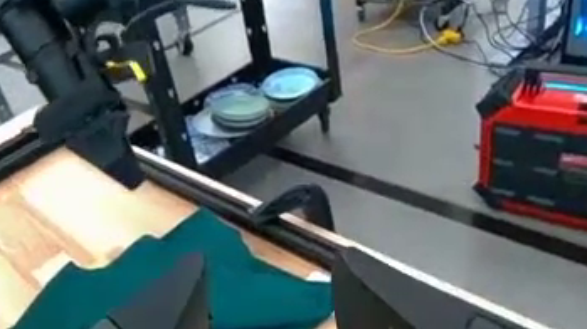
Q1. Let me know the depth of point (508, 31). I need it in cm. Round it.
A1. Around 284 centimeters.

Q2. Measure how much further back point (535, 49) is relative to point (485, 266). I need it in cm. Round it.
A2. Around 102 centimeters.

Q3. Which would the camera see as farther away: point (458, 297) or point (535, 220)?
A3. Point (535, 220).

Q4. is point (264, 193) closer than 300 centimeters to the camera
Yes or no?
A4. Yes.

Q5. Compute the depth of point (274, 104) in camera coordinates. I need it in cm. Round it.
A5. Around 203 centimeters.

